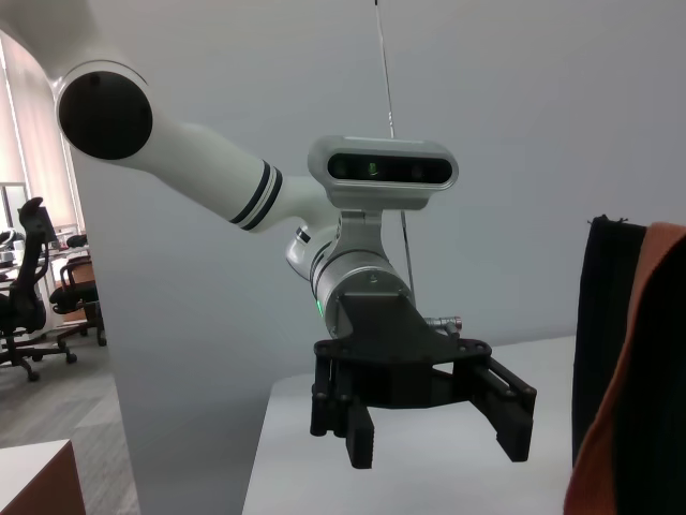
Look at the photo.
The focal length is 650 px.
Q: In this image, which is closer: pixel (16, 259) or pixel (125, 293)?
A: pixel (125, 293)
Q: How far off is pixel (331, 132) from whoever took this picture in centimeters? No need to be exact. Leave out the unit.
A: 79
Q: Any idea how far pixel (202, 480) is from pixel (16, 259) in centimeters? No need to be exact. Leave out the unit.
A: 360
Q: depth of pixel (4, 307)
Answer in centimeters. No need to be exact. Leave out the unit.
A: 352
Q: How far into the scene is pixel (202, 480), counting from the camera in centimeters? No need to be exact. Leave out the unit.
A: 85
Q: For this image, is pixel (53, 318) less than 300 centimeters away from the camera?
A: No.
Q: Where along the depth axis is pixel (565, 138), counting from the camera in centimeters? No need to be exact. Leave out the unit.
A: 81
